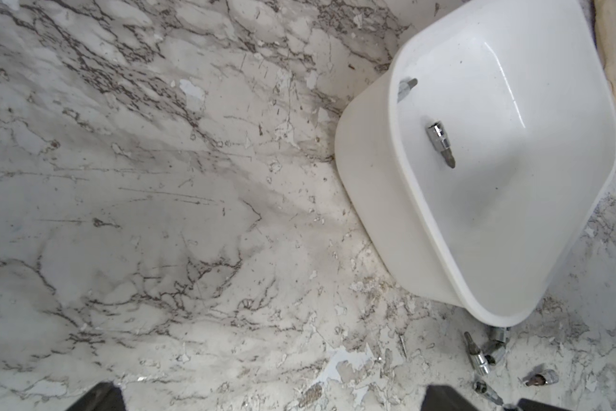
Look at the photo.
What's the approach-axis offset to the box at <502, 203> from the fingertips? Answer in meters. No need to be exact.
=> 0.20
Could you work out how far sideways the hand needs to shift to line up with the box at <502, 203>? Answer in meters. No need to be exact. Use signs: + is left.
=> -0.21
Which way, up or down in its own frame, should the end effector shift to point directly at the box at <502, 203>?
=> down
